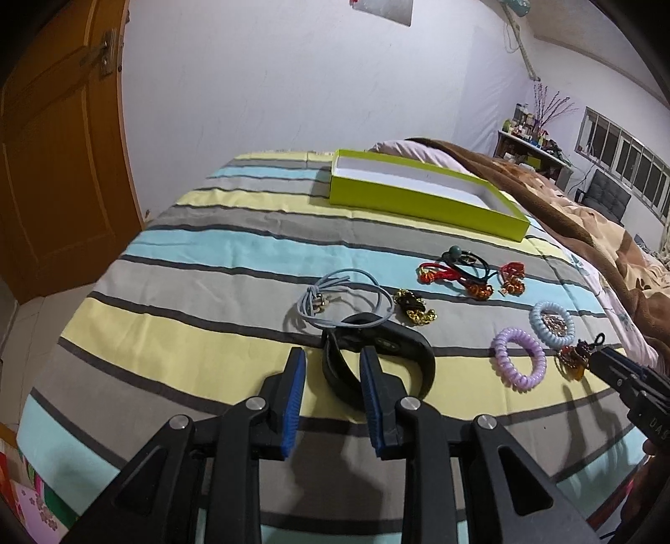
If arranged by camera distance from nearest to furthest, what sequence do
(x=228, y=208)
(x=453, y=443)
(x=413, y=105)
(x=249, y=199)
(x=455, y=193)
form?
(x=453, y=443) < (x=228, y=208) < (x=249, y=199) < (x=455, y=193) < (x=413, y=105)

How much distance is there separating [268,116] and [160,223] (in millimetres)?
1084

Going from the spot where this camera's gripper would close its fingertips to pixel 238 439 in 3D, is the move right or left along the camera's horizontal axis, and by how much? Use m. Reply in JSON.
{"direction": "left", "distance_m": 0.026}

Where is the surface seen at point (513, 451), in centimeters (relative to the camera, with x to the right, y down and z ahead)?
(5.4, 4.8, 4.9)

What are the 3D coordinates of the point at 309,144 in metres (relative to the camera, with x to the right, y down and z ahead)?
(-0.115, -0.750, 1.199)

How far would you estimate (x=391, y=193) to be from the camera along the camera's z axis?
0.265 meters

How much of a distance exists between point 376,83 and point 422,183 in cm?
118.5

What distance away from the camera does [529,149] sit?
1.621m

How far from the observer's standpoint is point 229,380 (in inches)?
4.87

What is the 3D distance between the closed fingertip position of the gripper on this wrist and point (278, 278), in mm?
79

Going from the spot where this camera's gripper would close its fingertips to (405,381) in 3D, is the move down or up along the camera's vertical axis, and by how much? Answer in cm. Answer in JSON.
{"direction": "down", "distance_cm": 1.8}

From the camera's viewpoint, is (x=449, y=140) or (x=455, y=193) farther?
(x=449, y=140)

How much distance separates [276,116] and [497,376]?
1.305m

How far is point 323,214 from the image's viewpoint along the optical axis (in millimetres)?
264

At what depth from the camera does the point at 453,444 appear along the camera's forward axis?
6.4cm

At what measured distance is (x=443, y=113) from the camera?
136.9cm

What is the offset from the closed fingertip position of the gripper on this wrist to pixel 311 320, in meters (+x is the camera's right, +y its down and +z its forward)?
(-0.011, -0.016, 0.018)

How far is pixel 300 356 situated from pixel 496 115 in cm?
258.9

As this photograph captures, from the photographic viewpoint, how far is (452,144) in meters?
0.681

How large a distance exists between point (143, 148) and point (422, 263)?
49.92 inches

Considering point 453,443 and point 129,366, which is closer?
point 453,443

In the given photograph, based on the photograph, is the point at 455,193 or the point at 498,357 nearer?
the point at 498,357

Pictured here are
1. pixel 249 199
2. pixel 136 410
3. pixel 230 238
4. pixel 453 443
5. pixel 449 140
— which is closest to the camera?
pixel 453 443

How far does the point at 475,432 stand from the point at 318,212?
248 mm

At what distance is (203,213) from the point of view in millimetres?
245

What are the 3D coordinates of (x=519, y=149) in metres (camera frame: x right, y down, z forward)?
(1.803, -1.330, 1.706)

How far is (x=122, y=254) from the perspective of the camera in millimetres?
188
